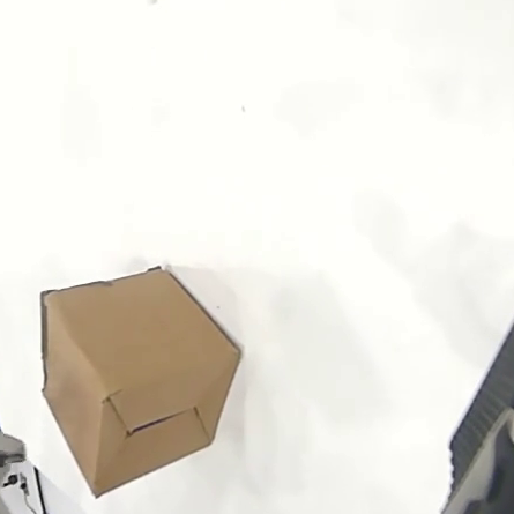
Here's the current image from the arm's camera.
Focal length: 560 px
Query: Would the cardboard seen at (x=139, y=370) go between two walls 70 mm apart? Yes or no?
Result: No
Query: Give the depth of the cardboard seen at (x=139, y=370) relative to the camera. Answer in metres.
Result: About 0.278 m.
